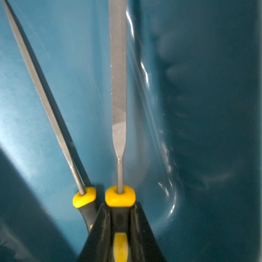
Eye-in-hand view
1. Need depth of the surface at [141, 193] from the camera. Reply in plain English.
From the viewpoint of this photo, the surface at [141, 193] is 0.129 m away.
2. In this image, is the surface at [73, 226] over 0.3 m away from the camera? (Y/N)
N
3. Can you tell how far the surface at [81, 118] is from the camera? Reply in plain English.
The camera's distance to the surface at [81, 118] comes out to 0.093 m.
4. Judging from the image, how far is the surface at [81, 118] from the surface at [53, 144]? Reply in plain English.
Straight-line distance, the surface at [81, 118] to the surface at [53, 144]: 0.024 m.
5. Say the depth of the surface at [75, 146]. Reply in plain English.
The distance from the camera to the surface at [75, 146] is 0.098 m.
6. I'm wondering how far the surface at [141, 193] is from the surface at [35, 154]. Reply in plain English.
Measured in 3D, the distance from the surface at [35, 154] to the surface at [141, 193] is 0.088 m.
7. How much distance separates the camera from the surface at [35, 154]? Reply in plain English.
The depth of the surface at [35, 154] is 0.091 m.
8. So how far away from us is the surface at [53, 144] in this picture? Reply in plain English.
From the viewpoint of this photo, the surface at [53, 144] is 0.093 m away.
